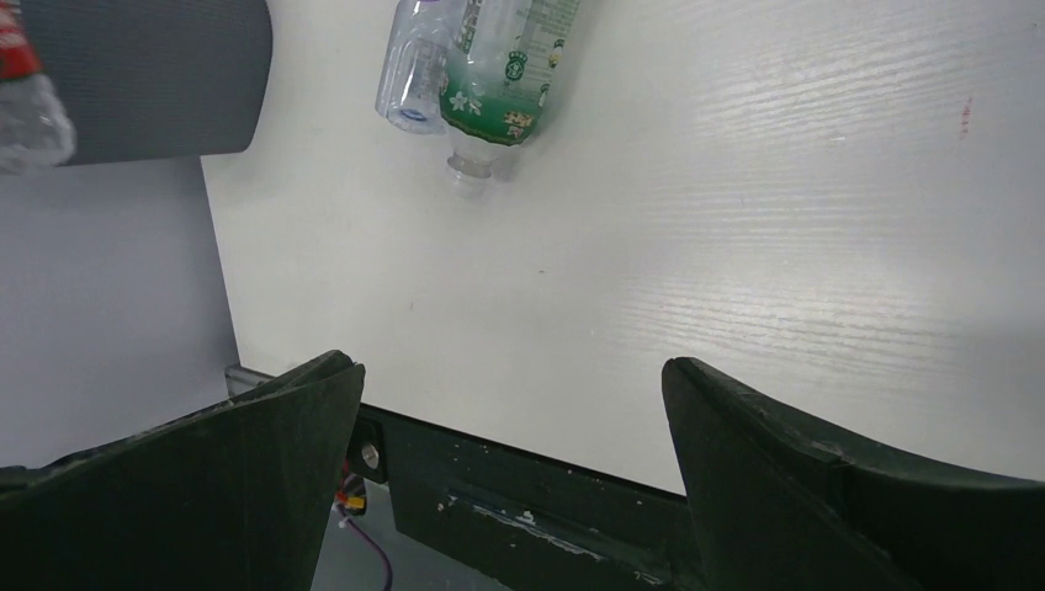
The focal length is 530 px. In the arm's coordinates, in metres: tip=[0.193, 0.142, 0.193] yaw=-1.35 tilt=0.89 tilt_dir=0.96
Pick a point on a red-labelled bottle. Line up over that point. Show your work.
Red-labelled bottle: pixel (37, 134)
Spot straight below the gripper: (736, 258)
Error right in the picture ≈ -0.220 m
Error up in the picture ≈ 0.063 m
Picture right, in the arm's axes = (cos(yaw), sin(yaw)) = (cos(-1.35), sin(-1.35)) = (0.219, -0.976)
Picture up, in the arm's axes = (-sin(yaw), cos(yaw)) = (0.976, 0.219)
Move = error right · picture right + error up · picture up = -0.220 · (0.219, -0.976) + 0.063 · (0.976, 0.219) = (0.013, 0.229) m
Goal = tip + move = (0.193, 0.142) + (0.013, 0.229) = (0.206, 0.371) m
Distance to move = √(0.013² + 0.229²) = 0.229 m
Lined up already (within 0.02 m)? 0.229 ≥ 0.02, so no
